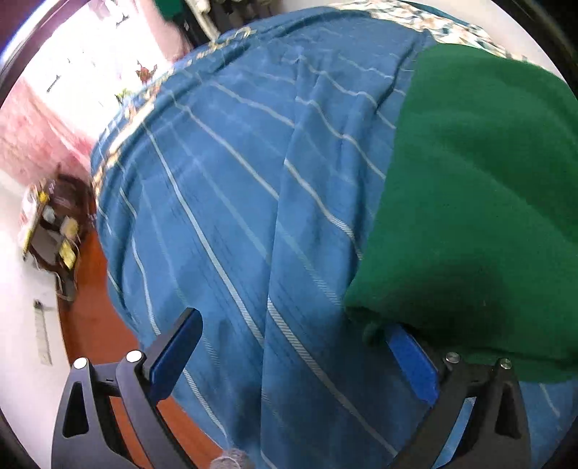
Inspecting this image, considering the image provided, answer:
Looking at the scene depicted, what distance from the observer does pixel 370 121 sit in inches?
7.06

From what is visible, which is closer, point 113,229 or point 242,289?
point 242,289

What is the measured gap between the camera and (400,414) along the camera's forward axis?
0.095 metres

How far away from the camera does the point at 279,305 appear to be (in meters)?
0.128

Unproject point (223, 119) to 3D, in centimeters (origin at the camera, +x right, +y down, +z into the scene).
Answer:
(-8.0, -14.8, 22.2)

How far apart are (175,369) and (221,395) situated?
0.216ft

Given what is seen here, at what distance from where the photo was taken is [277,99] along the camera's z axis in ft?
0.710

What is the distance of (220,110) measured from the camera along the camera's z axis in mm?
232

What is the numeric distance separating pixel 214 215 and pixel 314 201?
0.255 feet

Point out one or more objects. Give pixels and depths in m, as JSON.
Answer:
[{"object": "blue sheet", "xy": [231, 202], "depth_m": 0.167}]

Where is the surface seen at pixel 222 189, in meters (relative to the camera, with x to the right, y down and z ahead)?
(-0.057, -0.046, 0.174)

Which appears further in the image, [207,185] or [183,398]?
[207,185]

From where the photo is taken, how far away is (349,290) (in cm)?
11.4

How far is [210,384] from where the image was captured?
0.404ft

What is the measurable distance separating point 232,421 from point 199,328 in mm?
76

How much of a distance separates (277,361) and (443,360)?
3.55 inches

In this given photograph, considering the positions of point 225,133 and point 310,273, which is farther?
point 225,133

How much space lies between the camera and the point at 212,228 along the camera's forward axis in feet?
0.529
